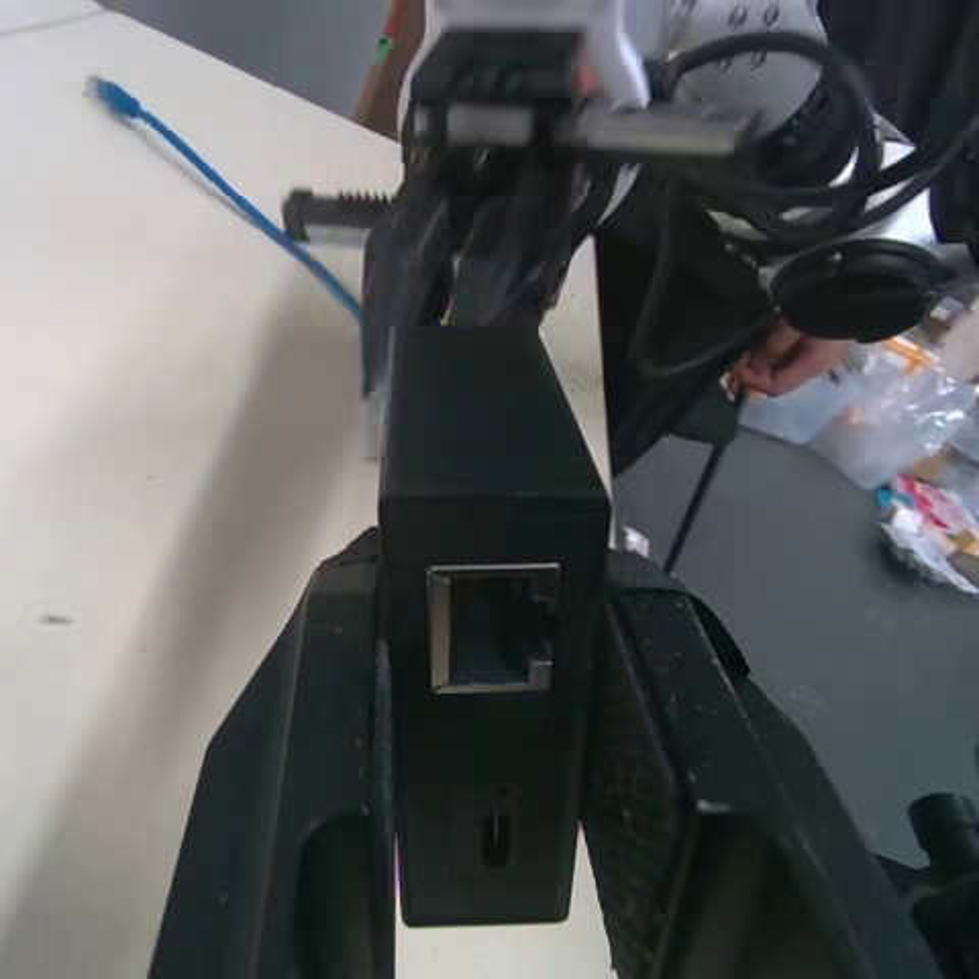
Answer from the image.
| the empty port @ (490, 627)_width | 1 centimetre |
